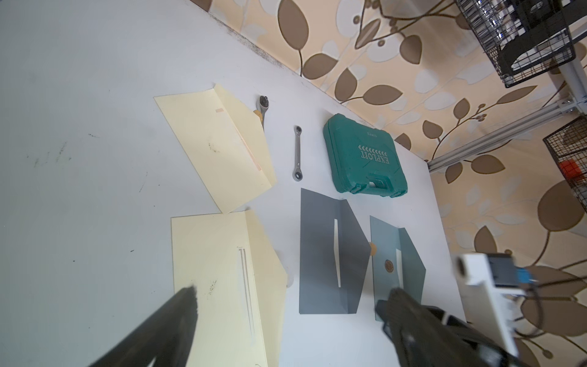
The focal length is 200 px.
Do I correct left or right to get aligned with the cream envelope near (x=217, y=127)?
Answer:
left
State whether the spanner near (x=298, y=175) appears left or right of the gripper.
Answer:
right
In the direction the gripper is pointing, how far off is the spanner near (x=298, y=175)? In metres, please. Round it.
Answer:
0.35
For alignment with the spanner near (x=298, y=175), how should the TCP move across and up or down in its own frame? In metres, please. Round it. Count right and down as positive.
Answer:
(0.01, 0.10)
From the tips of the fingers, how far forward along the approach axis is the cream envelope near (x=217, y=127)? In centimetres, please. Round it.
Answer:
33
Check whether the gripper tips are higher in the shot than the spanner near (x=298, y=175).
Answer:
no
